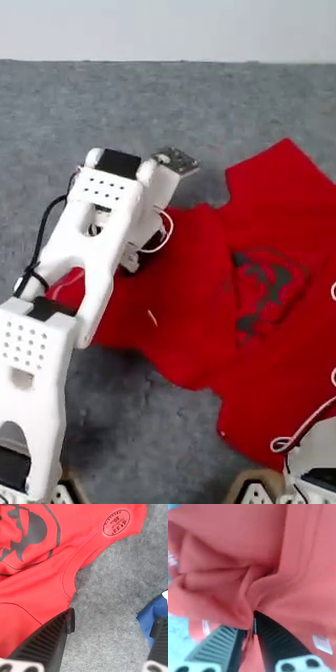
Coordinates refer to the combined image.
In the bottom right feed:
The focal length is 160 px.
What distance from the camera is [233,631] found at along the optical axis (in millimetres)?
102

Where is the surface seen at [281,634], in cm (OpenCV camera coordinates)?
(1.8, 2.9, 9.9)

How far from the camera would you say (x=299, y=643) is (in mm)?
90

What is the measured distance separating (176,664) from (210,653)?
1.6 cm

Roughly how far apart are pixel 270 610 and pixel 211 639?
2.63 inches

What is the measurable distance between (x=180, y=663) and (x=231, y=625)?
0.042 m

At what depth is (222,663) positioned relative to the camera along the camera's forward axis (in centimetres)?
7.8

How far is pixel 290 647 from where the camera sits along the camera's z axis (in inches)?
3.45

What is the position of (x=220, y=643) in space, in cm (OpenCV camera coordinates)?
(-1.8, 3.1, 9.1)

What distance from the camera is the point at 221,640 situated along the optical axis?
0.094 metres

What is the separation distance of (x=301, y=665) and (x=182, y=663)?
55 millimetres

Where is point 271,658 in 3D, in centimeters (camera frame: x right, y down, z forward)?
(1.0, 3.6, 8.2)

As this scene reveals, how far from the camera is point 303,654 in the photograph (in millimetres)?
82

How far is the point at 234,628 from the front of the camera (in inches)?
4.20

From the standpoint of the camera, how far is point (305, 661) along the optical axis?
0.242ft

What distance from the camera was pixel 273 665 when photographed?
3.08 inches
